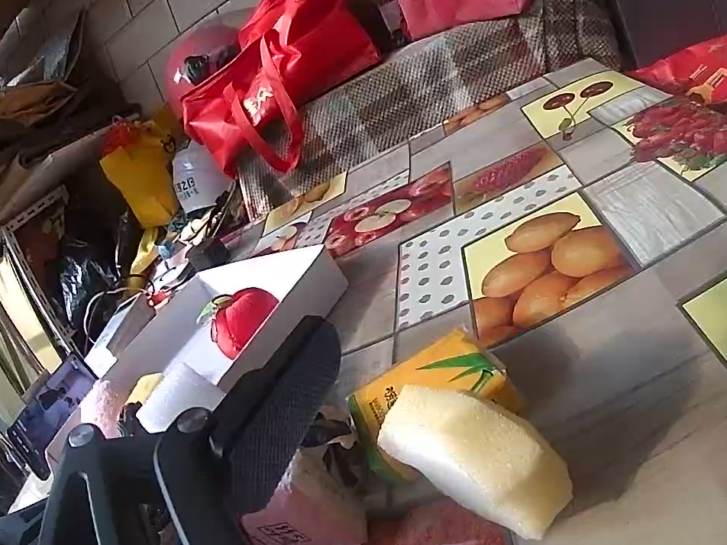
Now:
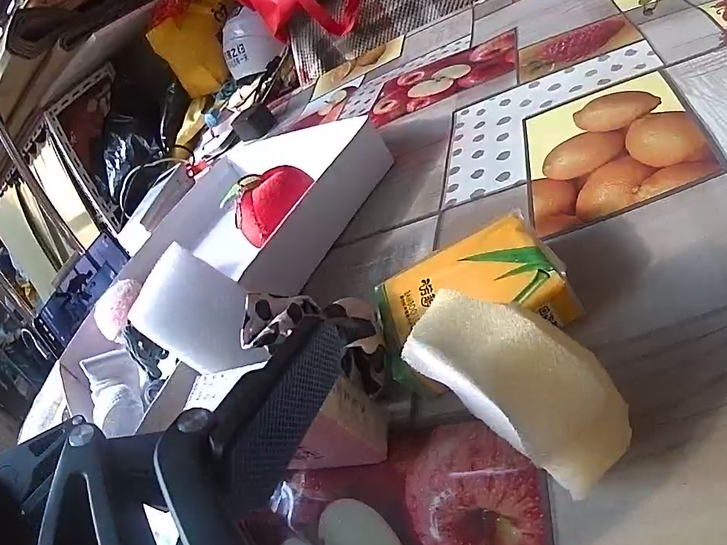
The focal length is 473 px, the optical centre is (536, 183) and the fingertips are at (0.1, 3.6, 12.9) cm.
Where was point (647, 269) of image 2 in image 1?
[577, 362]
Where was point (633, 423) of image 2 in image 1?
[573, 478]
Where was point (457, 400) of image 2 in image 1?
[425, 480]
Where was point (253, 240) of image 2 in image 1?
[227, 353]
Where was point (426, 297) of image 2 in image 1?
[391, 400]
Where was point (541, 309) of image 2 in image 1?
[489, 399]
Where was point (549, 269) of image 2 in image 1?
[492, 369]
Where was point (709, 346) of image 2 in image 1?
[634, 415]
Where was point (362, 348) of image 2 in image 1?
[340, 444]
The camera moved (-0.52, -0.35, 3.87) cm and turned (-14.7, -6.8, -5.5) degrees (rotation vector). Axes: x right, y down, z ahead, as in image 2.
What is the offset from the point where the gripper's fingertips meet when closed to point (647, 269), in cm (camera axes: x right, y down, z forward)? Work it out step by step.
Match in image 1: (577, 362)
Lens distortion: too large to triangulate
Depth by eye ≈ 18.7 cm
Right of the camera ≈ 4.6 cm
Down from the camera ≈ 3.5 cm
Offset = (right, down, depth) − fingertips = (4.6, 3.5, 18.7) − (0.1, 3.6, 12.9) = (4.5, -0.1, 5.8) cm
Would the fingertips close on that exact spot? no
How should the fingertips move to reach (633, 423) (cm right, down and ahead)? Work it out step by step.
Match in image 1: (573, 478)
Lens distortion: too large to triangulate
Depth by eye ≈ 13.7 cm
Right of the camera ≈ 3.2 cm
Down from the camera ≈ 7.8 cm
Offset = (right, down, depth) − fingertips = (3.2, 7.8, 13.7) − (0.1, 3.6, 12.9) = (3.1, 4.2, 0.8) cm
Would the fingertips close on that exact spot? no
